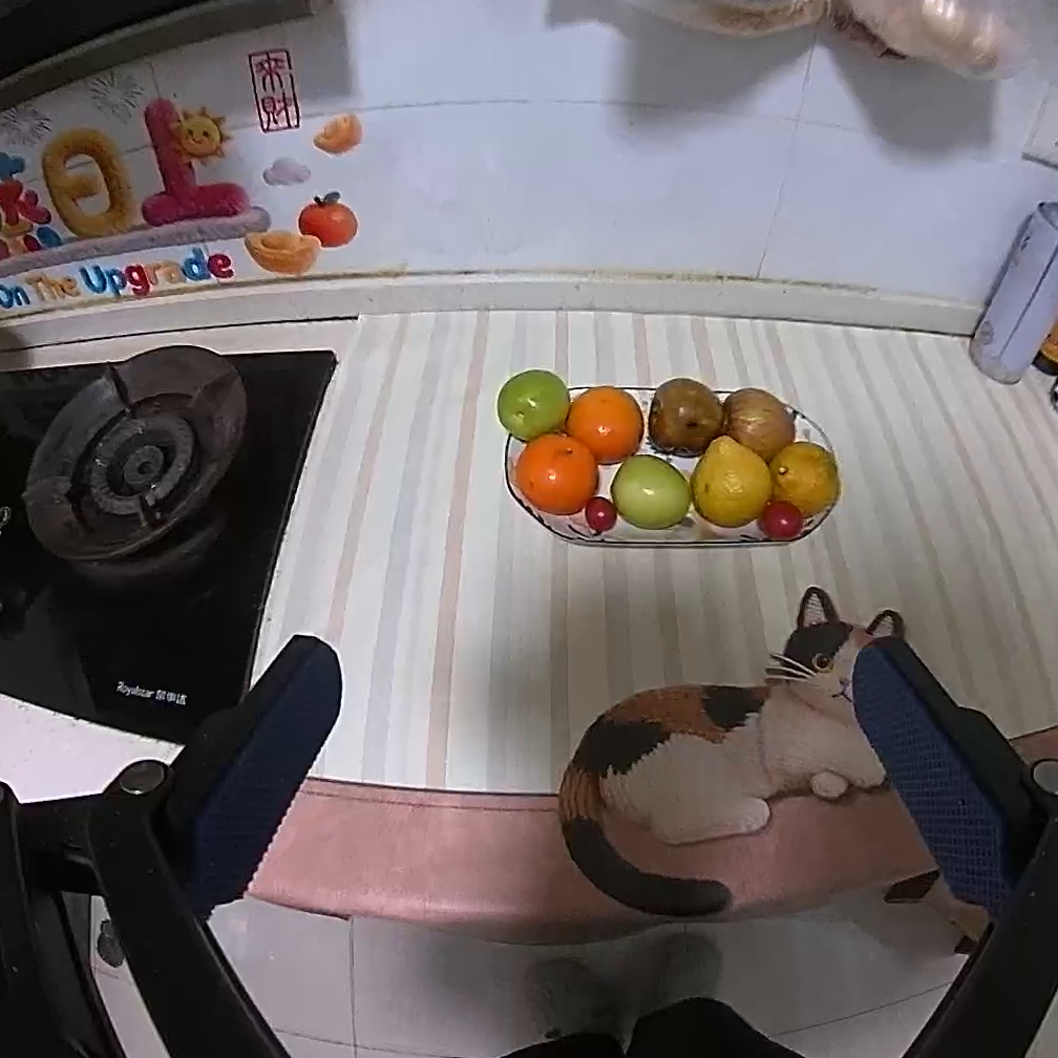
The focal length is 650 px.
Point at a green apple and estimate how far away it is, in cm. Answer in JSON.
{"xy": [533, 406], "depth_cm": 49.2}
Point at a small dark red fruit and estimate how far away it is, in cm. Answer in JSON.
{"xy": [784, 520], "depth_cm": 46.7}
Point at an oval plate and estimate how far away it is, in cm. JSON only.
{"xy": [691, 534], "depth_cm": 49.3}
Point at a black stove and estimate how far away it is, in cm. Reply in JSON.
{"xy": [90, 572], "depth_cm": 43.3}
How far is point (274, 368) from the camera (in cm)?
59.9
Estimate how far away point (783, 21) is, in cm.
39.9
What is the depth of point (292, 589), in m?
0.454
